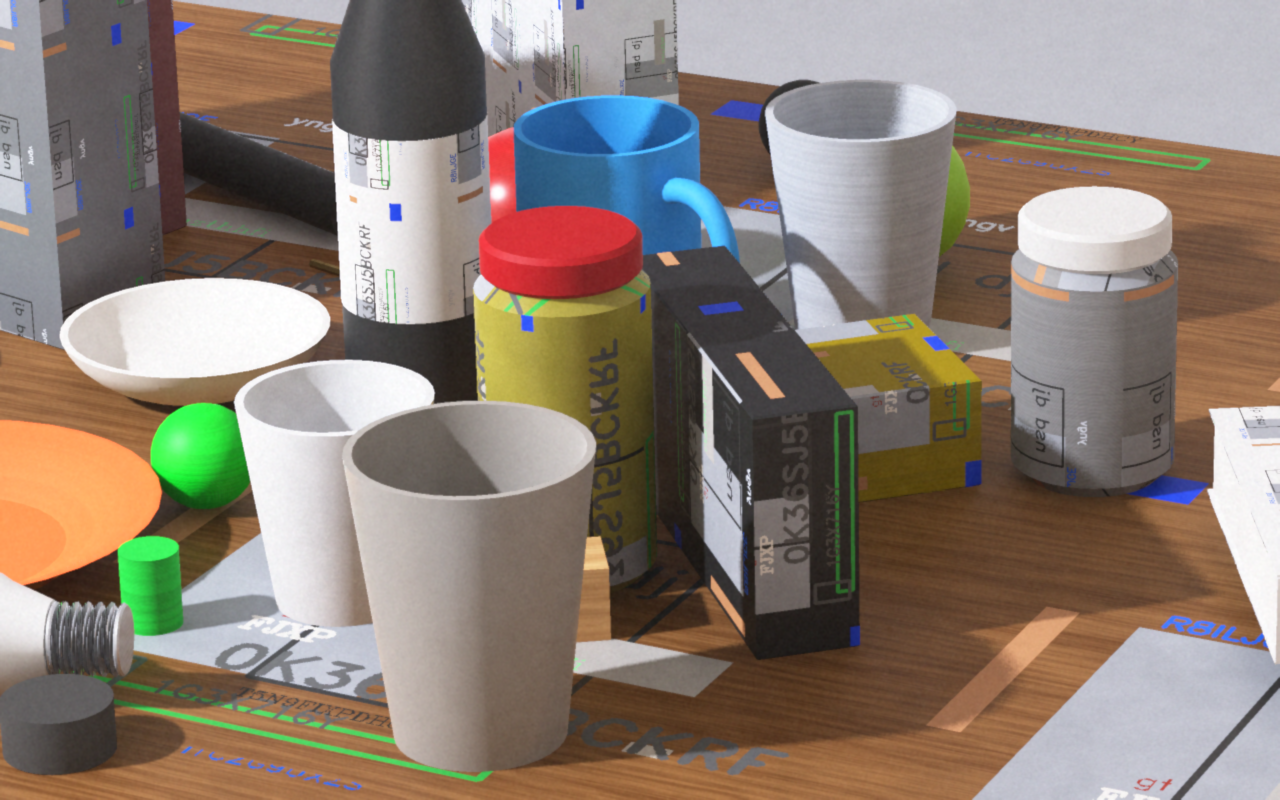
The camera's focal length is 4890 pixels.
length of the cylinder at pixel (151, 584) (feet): 0.1
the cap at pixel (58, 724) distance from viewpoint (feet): 5.3
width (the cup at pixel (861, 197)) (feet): 0.2
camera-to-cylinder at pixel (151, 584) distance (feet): 5.7
